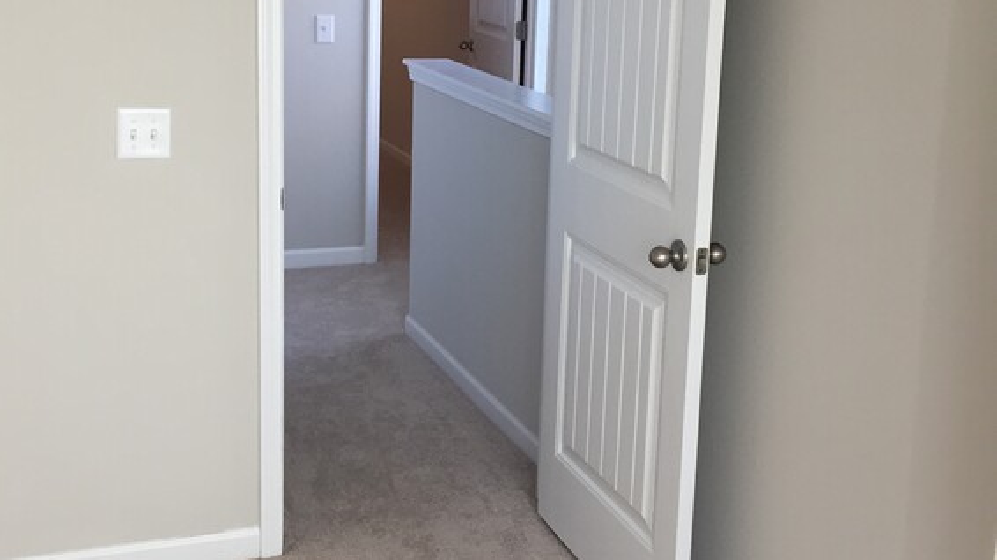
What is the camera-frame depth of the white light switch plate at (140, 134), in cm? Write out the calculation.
Edges: (116, 134), (171, 134)
True size parallel to the image plane ≈ 12.5 cm
Size in pixels = 171 - 116 = 55 px
Focal length ≈ 1270 px
Distance = focal length × true size / size in pixels = 1270 × 12.5 / 55 = 288.6 cm
